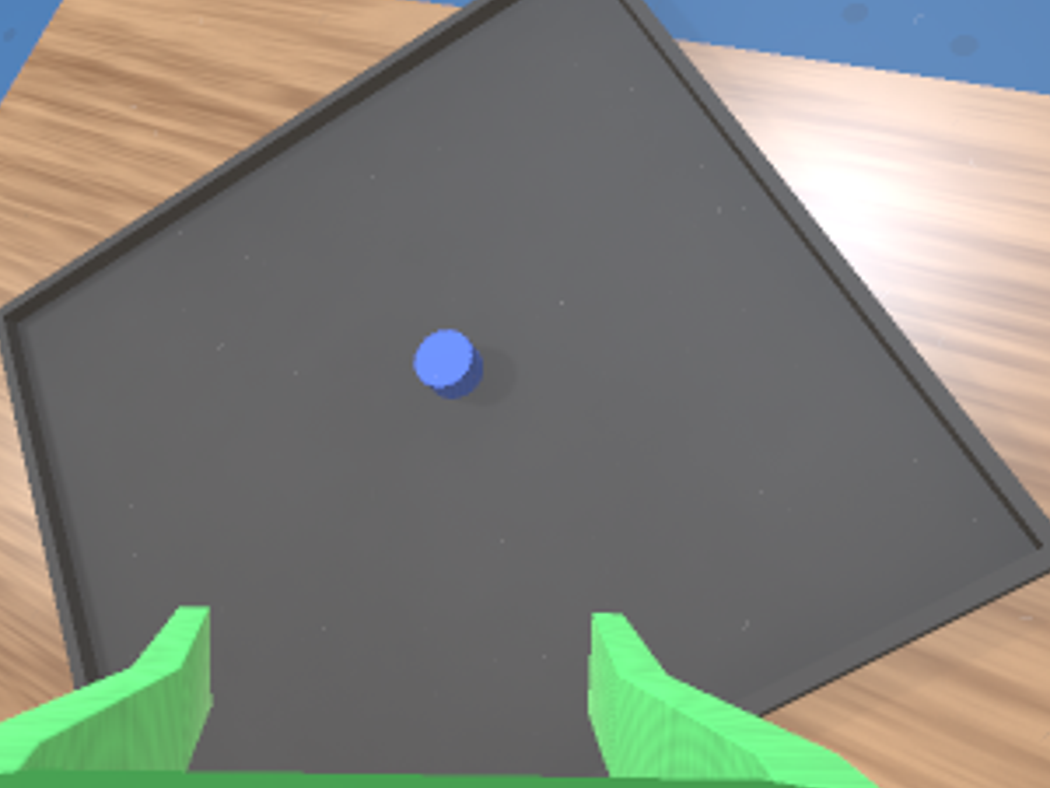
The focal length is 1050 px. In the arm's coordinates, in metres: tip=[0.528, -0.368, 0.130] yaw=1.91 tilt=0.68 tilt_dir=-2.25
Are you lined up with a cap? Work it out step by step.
Cap: pixel (449, 365)
Spot straight below the gripper: (618, 729)
Error right in the image ≈ -0.047 m
Error up in the image ≈ 0.114 m
Image right, in the arm's axes = (cos(yaw), sin(yaw)) = (cos(1.91), sin(1.91)) = (-0.333, 0.943)
Image up, in the arm's axes = (-sin(yaw), cos(yaw)) = (-0.943, -0.333)
Move = error right × image right + error up × image up = -0.047 × (-0.333, 0.943) + 0.114 × (-0.943, -0.333) = (-0.092, -0.082) m
Goal = tip + move = (0.528, -0.368) + (-0.092, -0.082) = (0.436, -0.450) m
Distance to move = √((-0.092)² + (-0.082)²) = 0.123 m
Lined up (within 0.02 m)? 0.123 ≥ 0.02, so no
